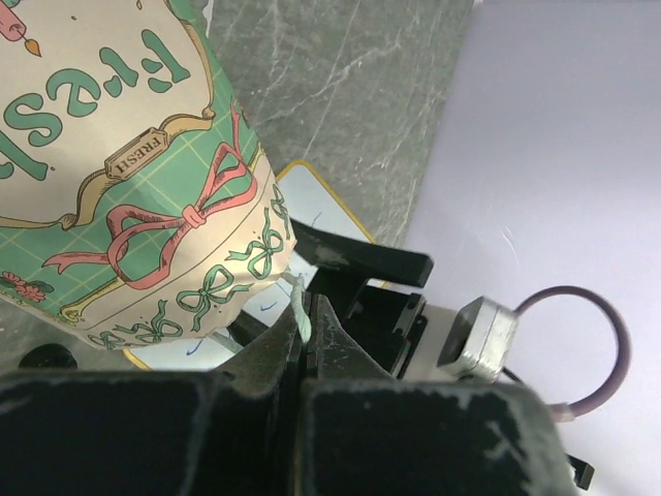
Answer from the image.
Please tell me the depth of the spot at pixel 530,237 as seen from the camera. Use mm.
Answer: Maybe 822 mm.
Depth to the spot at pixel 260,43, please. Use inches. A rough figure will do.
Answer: 17 in from the camera.
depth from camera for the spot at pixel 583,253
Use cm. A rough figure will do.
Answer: About 77 cm from the camera.
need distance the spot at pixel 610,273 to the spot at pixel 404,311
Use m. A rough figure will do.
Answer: Straight line: 0.67 m.
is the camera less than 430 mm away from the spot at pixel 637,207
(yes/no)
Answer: No
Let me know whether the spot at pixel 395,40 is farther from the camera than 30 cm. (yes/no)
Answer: Yes
